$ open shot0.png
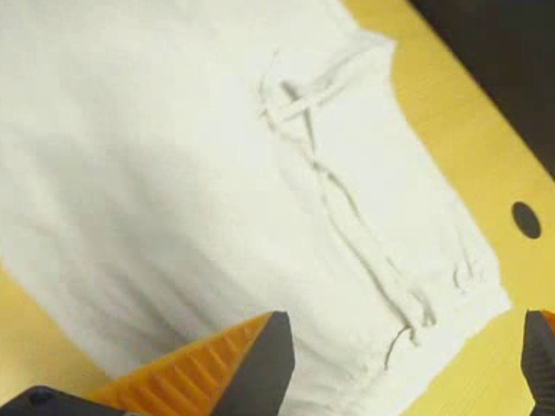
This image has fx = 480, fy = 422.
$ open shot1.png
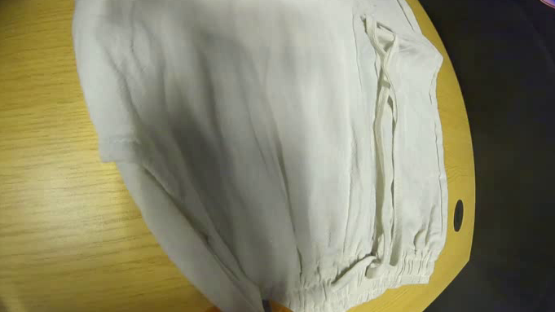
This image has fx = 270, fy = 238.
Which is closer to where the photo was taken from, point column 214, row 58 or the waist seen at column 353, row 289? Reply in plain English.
point column 214, row 58
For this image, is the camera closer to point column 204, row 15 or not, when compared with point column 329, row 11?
yes
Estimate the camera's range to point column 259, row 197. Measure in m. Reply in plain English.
0.130 m from the camera.
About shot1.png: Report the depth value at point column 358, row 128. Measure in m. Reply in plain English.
Roughly 0.180 m from the viewpoint.
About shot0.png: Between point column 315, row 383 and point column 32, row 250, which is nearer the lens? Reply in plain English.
The nearer one is point column 32, row 250.
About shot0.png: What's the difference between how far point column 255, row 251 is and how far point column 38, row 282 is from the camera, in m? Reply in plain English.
Approximately 0.080 m.
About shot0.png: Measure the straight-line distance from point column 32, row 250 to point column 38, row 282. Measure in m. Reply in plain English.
Somewhere around 0.021 m.
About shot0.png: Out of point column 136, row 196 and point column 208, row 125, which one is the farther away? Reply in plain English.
Point column 208, row 125 is more distant.
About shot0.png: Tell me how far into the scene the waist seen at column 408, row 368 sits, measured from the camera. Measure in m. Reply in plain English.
0.321 m from the camera.
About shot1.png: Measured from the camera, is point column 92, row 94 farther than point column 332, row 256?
no
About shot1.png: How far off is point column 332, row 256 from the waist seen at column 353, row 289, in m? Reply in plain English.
Roughly 0.043 m in a straight line.
